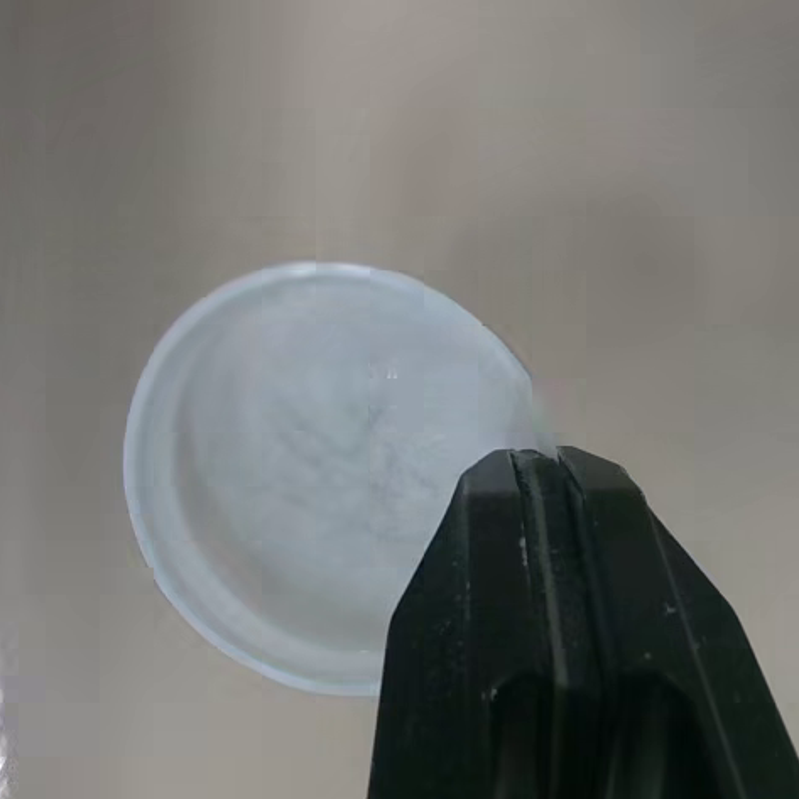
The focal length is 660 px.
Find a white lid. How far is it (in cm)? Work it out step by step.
Position in the image: (311, 414)
Opposite edges: (190, 622), (434, 292)
Span in pixels = √((434 − 190)² + (622 − 292)²) = 410 px
Real span ≈ 6.6 cm
Distance = focal length × real span / span in pixels = 660 × 6.6 / 410 = 10.6 cm
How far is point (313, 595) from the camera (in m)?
0.110
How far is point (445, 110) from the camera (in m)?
0.147
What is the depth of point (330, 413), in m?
0.111
